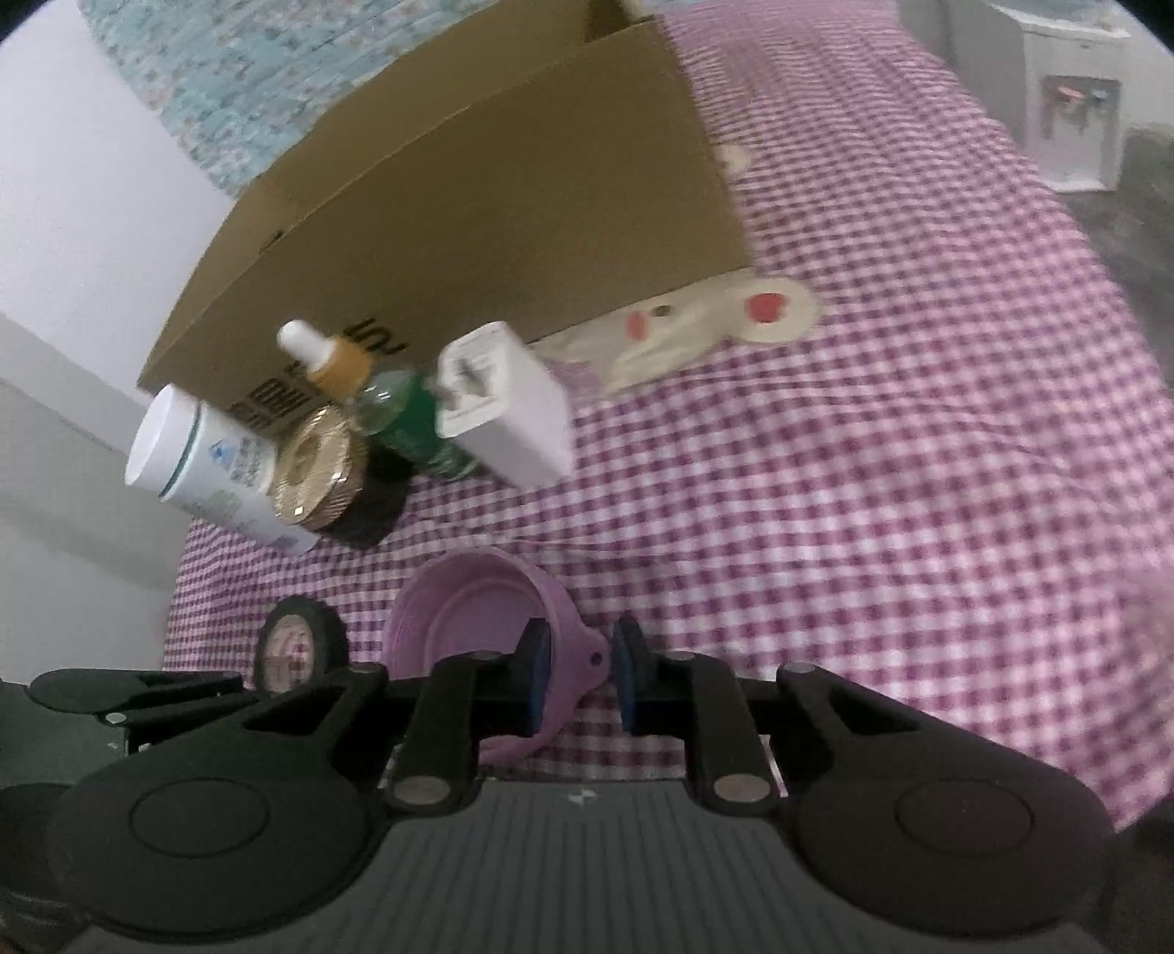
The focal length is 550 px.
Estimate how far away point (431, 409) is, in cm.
20.0
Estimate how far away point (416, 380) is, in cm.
19.4
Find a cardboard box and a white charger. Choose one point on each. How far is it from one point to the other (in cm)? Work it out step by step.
Cardboard box: at (527, 170), depth ≈ 15.8 cm
White charger: at (503, 405), depth ≈ 16.7 cm
Offset across the image ≈ 8.0 cm
Depth offset = 16.7 - 15.8 = 0.9 cm
Total distance = √(offset across the image² + depth offset²) = √(8.0² + 0.9²) = 8.1 cm
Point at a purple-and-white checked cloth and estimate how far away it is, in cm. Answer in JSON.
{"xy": [927, 498], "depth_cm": 13.7}
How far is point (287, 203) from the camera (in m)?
0.345
